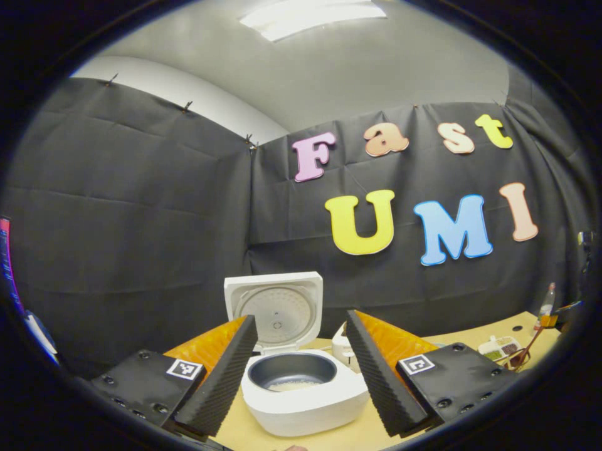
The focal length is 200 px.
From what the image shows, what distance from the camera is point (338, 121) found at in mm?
1101

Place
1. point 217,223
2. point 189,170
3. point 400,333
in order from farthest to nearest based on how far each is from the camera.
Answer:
point 217,223, point 189,170, point 400,333

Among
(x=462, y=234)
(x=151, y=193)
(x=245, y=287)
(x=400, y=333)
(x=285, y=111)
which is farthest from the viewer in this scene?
(x=285, y=111)

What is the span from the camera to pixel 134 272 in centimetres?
57.1

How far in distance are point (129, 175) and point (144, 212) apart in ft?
0.662

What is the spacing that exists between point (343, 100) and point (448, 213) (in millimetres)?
2380

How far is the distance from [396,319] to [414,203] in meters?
0.586

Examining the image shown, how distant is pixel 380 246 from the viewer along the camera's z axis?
815 mm

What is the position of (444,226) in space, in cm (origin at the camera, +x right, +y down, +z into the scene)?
(60.3, 0.3, 68.3)

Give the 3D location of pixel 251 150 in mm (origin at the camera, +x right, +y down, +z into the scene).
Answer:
(-385, -672, 1446)

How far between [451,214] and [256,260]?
1.063 metres

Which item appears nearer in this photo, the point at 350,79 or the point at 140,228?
the point at 140,228

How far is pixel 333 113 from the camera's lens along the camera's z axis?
2490mm

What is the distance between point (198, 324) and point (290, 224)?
778 millimetres

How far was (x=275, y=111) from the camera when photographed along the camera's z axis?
99.13 inches

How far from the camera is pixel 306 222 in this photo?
3.438ft

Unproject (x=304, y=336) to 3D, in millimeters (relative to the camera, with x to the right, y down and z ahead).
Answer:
(12, 361, 492)

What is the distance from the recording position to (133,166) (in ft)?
2.002

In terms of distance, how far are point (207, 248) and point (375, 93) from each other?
269.7cm

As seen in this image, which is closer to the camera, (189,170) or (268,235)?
(189,170)

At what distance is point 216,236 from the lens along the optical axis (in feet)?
3.348

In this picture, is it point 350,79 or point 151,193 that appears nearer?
point 151,193

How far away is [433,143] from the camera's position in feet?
2.439
